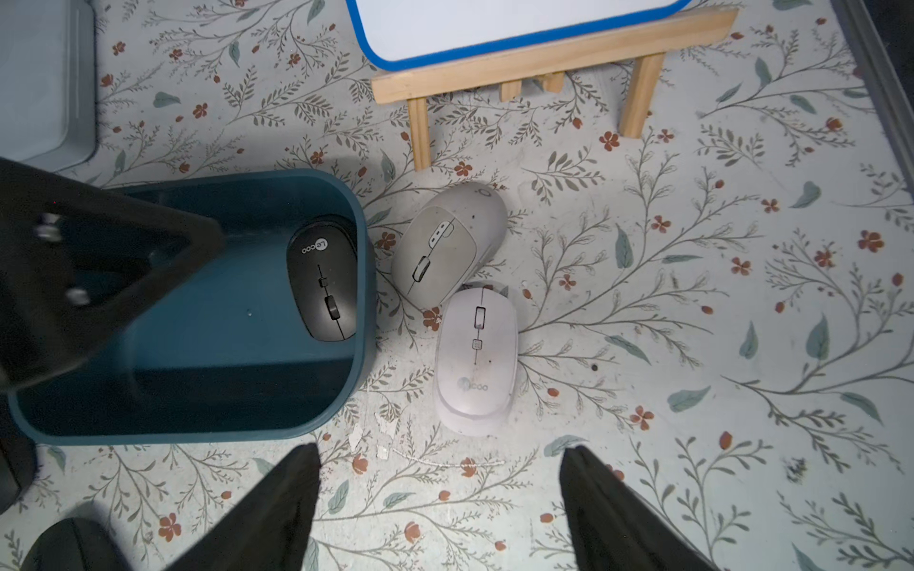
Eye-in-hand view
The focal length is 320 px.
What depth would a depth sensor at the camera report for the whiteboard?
Maybe 19.9 cm.
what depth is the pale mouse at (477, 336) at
22.8 cm or so.
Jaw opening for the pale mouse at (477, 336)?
Just about 5.6 cm.
